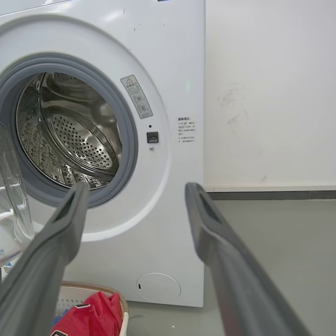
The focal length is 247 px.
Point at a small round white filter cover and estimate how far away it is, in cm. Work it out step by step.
Position in the image: (158, 287)
Endpoints: (138, 288), (180, 288)
Apparent span = 180 - 138 = 42 px
Real span: about 11.1 cm
Distance = focal length * real span / apparent span = 247 * 11.1 / 42 = 65.3 cm
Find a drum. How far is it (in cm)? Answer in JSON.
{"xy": [70, 134], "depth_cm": 91.7}
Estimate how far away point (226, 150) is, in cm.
106.6
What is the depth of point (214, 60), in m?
0.925
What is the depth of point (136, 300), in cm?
67.8
